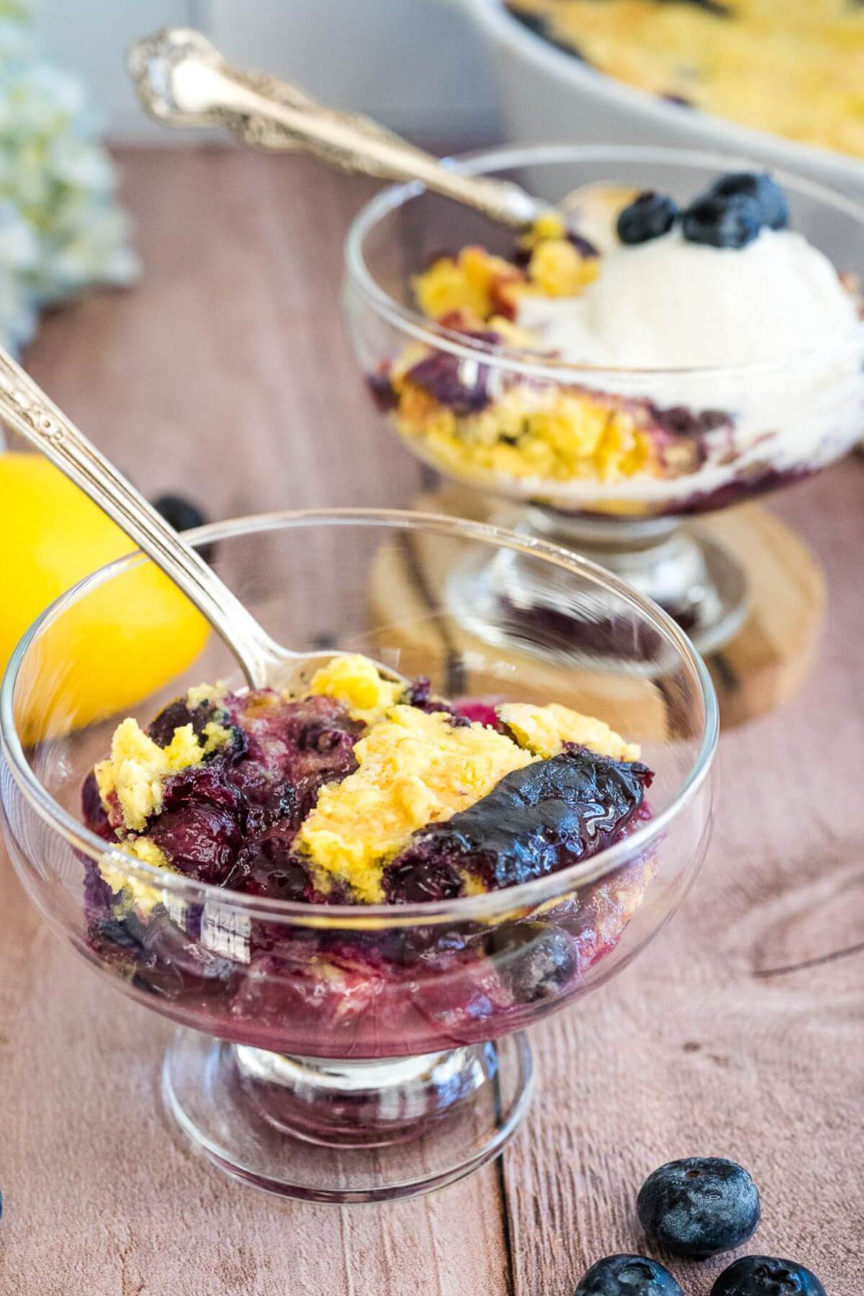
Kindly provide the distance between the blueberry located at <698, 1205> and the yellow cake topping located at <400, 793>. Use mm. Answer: 75
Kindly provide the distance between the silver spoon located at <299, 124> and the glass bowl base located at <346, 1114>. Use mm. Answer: 237
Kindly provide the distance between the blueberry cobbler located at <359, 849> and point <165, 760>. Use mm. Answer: 38
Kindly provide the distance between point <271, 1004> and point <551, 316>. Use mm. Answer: 192
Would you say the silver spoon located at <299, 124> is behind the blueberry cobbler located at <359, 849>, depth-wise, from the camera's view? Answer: Yes
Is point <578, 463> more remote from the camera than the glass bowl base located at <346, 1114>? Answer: Yes
